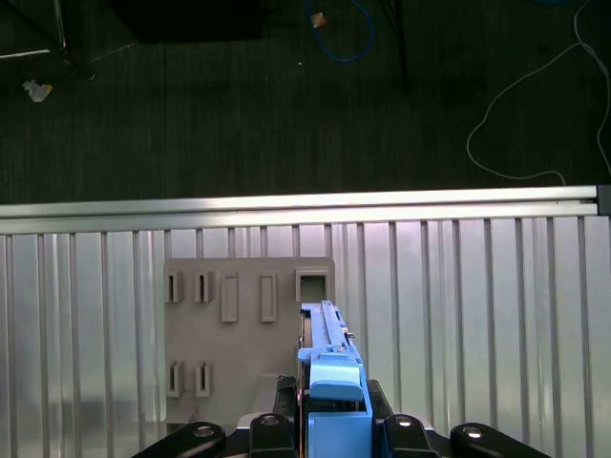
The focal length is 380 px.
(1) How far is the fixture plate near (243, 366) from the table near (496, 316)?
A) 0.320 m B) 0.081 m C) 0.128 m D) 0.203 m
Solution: A
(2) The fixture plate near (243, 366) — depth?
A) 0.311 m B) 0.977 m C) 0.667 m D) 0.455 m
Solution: D
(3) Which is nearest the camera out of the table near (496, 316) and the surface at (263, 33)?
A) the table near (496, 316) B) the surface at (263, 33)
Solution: A
